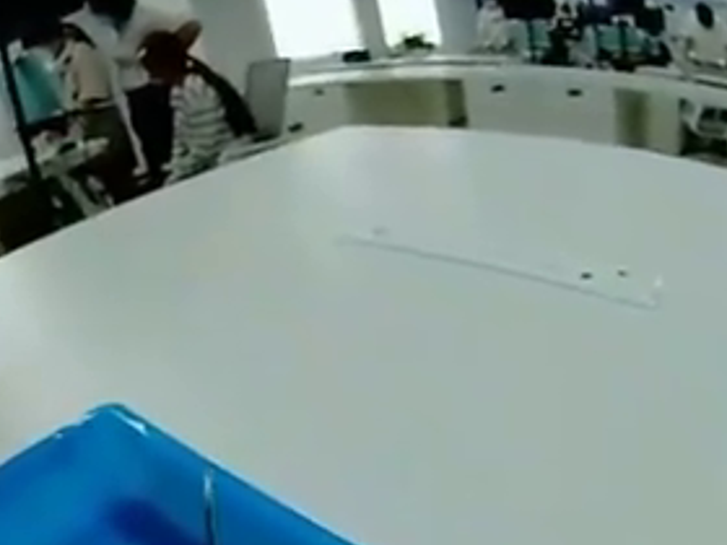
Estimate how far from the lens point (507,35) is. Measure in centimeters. 528.0
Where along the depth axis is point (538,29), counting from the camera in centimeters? 507.5
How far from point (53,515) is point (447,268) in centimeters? 33.5
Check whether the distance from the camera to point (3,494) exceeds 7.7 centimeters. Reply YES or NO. YES
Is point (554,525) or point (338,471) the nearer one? point (554,525)
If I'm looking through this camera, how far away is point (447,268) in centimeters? 43.6
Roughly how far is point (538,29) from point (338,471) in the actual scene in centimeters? 581.8
